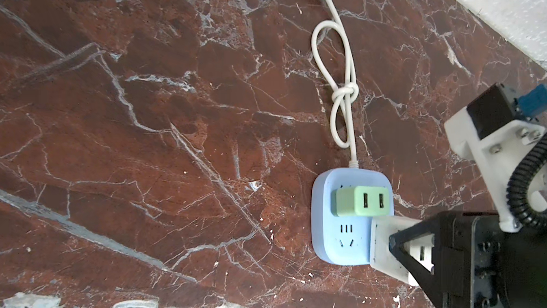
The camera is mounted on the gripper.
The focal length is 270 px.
Q: Not the pixel distance, the real one: how far is the green USB charger near (361, 199) from the blue power strip near (339, 235)?
A: roughly 4.8 cm
Q: Measure the green USB charger near (361, 199) for me, longest side.
A: roughly 5.2 cm
